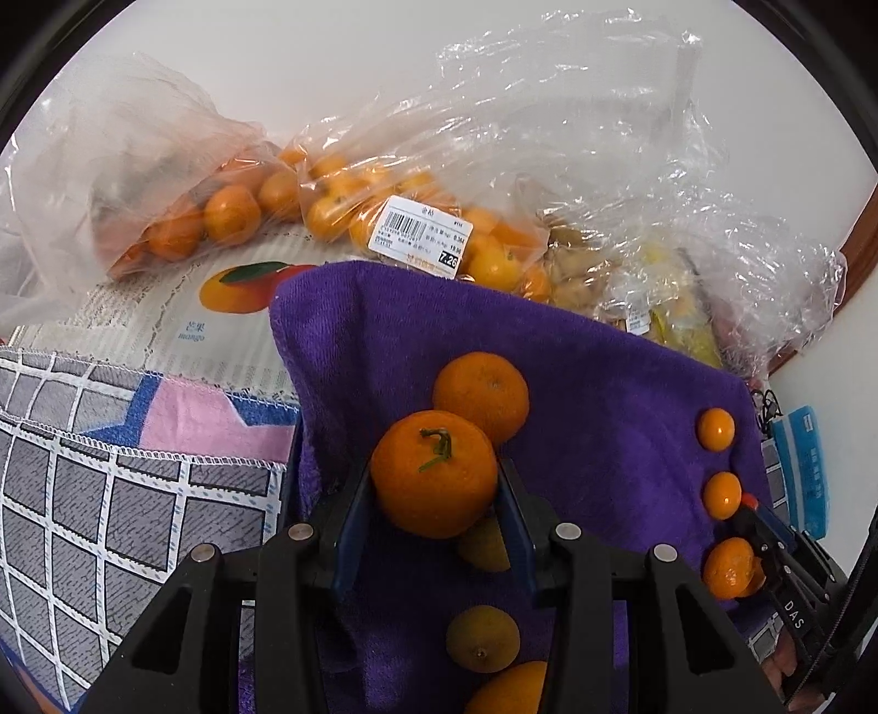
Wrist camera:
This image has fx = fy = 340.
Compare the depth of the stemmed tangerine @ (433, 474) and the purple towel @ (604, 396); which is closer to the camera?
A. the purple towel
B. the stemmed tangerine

B

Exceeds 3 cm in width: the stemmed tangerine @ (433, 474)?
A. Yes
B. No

A

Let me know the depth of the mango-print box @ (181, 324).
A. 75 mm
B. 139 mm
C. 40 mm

B

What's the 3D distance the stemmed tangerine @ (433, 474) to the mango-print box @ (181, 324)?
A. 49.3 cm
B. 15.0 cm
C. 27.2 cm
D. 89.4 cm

B

